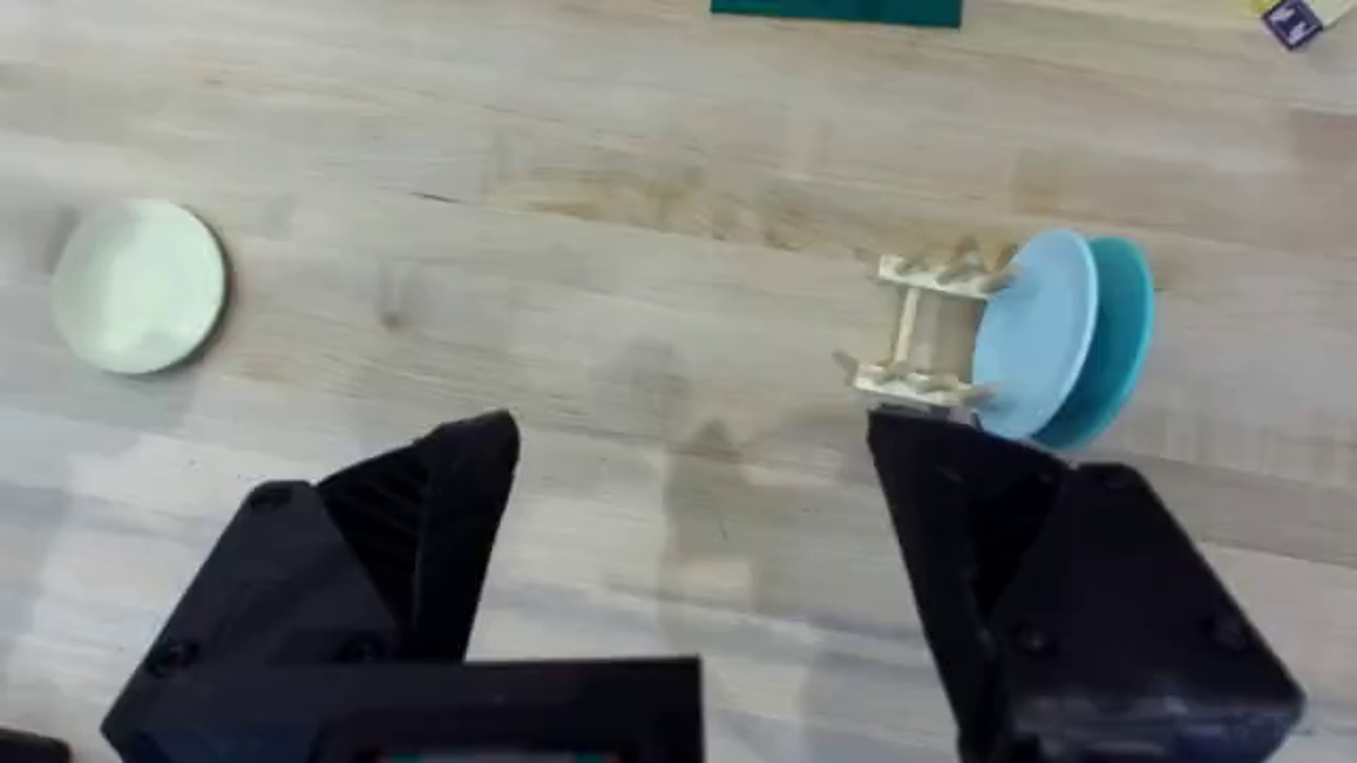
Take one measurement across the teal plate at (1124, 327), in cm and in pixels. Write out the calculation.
Physical size ≈ 10.2 cm
Opposite edges: (1075, 446), (1134, 244)
Apparent size = sqrt((1134 - 1075)^2 + (446 - 244)^2) = 210 px
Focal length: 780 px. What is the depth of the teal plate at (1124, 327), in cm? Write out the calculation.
Depth = focal length * physical size / apparent size = 780 * 10.2 / 210 = 37.9 cm
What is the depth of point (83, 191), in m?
0.521
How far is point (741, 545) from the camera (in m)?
0.472
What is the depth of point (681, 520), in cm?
47.6
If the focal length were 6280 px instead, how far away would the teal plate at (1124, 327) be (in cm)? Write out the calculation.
Depth = focal length * physical size / apparent size = 6280 * 10.2 / 210 = 305.0 cm
